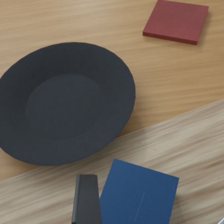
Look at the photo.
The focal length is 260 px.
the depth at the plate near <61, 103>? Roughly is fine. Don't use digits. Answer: Two hundred seventy-nine millimetres
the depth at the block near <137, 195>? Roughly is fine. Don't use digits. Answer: One hundred ninety-five millimetres
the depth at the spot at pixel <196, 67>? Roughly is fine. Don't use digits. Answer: Two hundred ninety-seven millimetres
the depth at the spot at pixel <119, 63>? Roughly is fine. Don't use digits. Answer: Two hundred eighty-one millimetres
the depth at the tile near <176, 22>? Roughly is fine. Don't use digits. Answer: Three hundred thirty-one millimetres
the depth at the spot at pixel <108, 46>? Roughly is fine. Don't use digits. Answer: Three hundred twenty-eight millimetres
